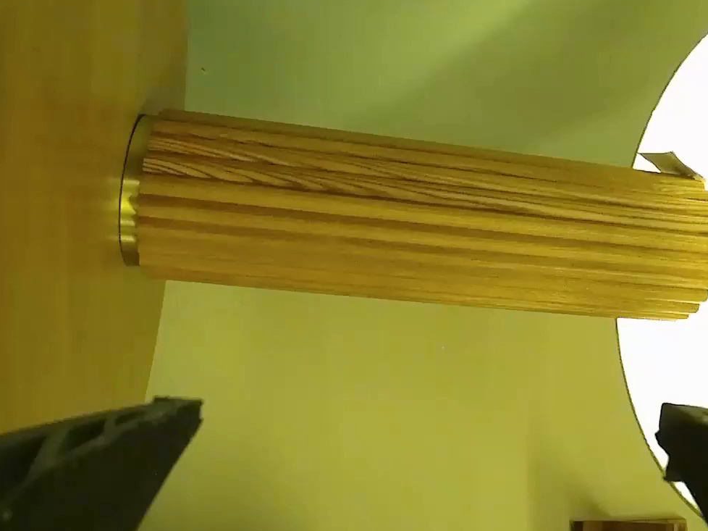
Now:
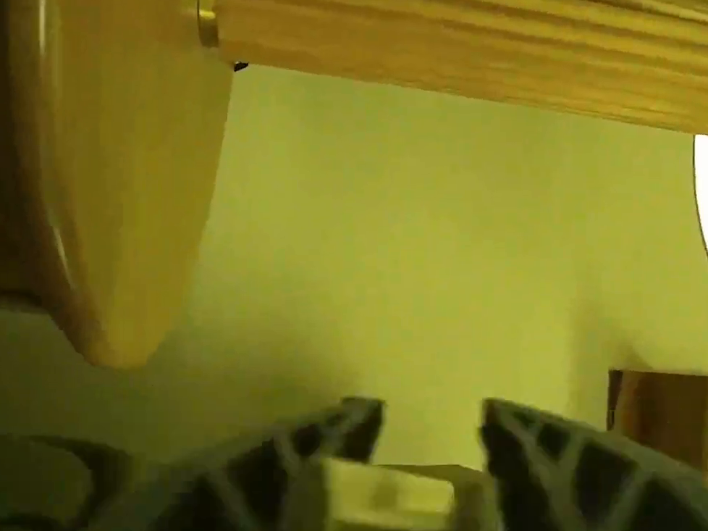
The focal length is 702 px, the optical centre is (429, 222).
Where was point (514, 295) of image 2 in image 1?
[467, 455]
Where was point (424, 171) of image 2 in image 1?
[370, 334]
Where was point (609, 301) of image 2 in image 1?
[563, 454]
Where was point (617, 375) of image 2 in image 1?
[578, 526]
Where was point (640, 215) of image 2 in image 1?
[586, 364]
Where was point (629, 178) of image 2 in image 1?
[572, 328]
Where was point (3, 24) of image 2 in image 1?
out of view
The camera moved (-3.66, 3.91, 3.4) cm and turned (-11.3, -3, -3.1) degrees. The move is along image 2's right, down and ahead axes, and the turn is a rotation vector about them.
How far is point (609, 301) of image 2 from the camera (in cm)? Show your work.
Match in image 1: (563, 454)
Lens distortion: small
Corrected for the turn = (563, 454) rotated by (11.3, 3, 3.1) degrees = (586, 317)
Parallax in x = 586 − 609 = -23 px
Pixels from centre = 586 − 429 = 157 px
Depth = (focal length × move right − pixels from centre × move ahead) ÷ parallax = (702 × (-3.66) − 157 × 3.4) ÷ (-23) = (-2569.32 − 533.8) ÷ (-23) = -3103.12 ÷ (-23) = 134.9 cm
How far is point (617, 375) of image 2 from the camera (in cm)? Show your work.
Match in image 1: (578, 526)
Lens distortion: too large to triangulate
Estimated depth ≈ 131.7 cm
